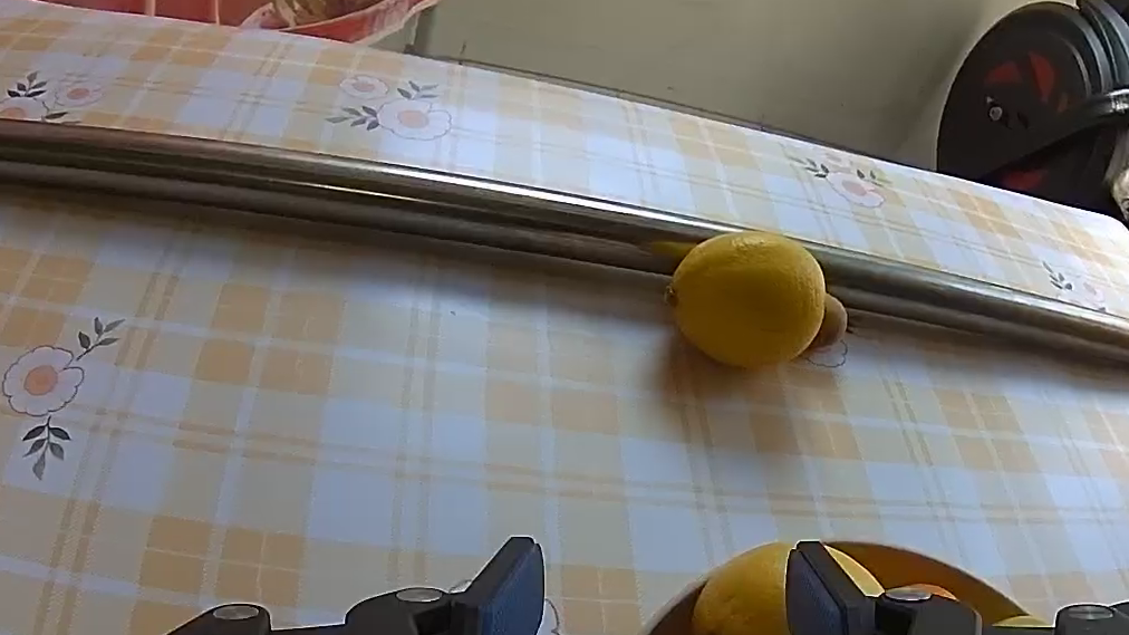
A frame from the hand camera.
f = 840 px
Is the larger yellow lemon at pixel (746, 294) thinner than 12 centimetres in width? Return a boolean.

True

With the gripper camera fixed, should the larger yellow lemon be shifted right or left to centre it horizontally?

Left.

